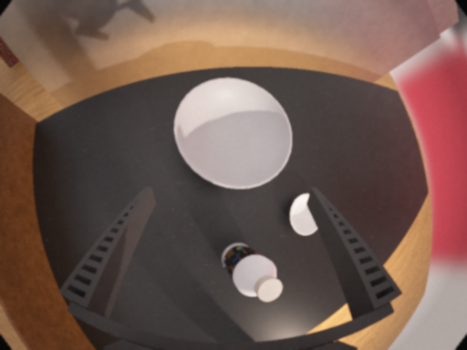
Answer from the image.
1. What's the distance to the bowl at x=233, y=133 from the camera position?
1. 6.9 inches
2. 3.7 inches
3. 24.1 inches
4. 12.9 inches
4. 12.9 inches
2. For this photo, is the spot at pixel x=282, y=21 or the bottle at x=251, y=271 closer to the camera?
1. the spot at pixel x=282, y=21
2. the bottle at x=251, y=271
2. the bottle at x=251, y=271
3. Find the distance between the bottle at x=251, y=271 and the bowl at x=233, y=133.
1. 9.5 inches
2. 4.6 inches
1. 9.5 inches
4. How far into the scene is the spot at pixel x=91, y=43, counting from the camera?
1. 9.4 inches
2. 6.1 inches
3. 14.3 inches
1. 9.4 inches
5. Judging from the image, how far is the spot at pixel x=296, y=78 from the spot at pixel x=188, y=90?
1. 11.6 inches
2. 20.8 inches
1. 11.6 inches
